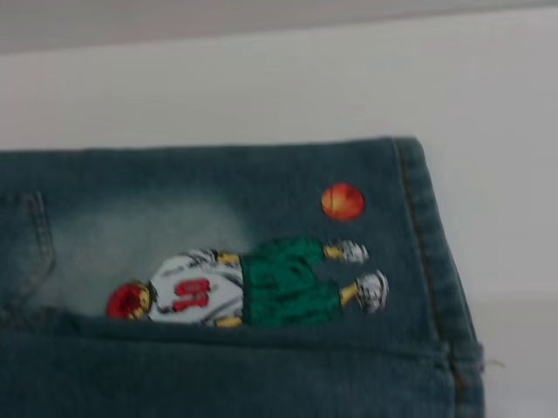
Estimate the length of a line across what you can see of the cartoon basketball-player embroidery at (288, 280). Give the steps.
Real span ~ 16.1 cm
Endpoints: (116, 290), (384, 276)
Span in pixels = sqrt((384 - 116)**2 + (290 - 276)**2) = 268 px
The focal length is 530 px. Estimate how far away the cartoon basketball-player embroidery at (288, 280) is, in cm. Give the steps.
Depth = focal length * real span / span in pixels = 530 * 16.1 / 268 = 31.8 cm
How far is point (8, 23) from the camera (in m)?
0.44
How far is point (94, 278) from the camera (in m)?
0.33
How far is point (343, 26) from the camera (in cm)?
43.8
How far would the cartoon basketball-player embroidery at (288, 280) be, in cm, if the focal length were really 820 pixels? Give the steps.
Depth = focal length * real span / span in pixels = 820 * 16.1 / 268 = 49.3 cm
